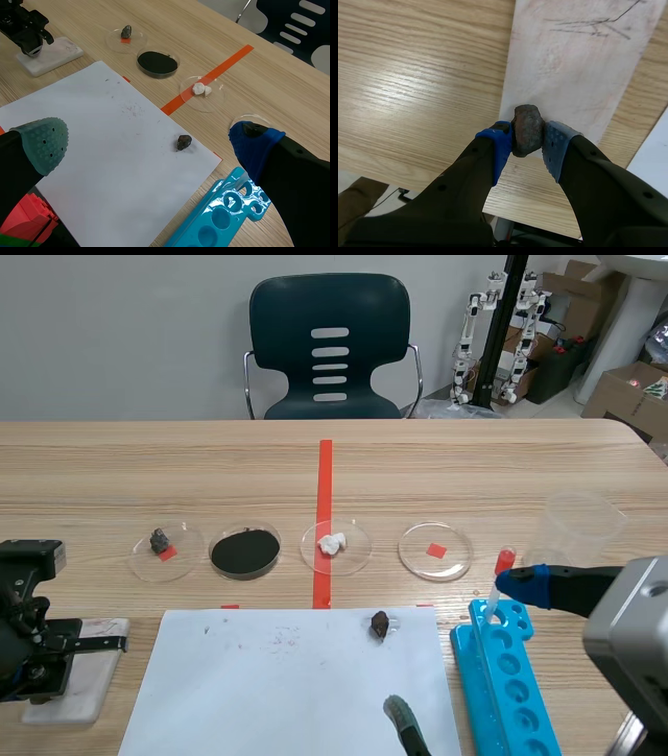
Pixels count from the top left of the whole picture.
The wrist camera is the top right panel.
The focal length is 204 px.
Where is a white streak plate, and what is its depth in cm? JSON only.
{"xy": [580, 72], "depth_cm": 9.9}
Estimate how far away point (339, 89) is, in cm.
15.3
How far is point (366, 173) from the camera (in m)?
0.200
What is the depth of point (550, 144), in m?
0.124
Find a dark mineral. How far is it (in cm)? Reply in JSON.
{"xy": [527, 128], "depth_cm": 12.6}
